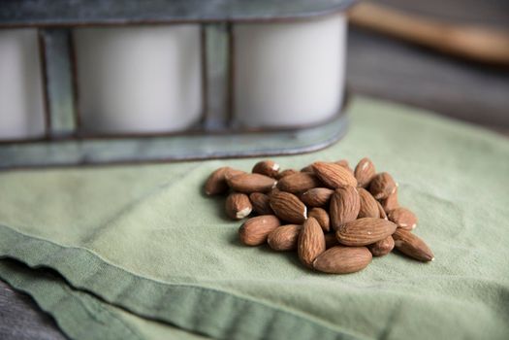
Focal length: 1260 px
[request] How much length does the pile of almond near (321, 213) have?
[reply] Approximately 3.5 inches
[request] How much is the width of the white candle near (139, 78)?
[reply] Approximately 2.0 inches
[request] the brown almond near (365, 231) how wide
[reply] Approximately 0.4 inches
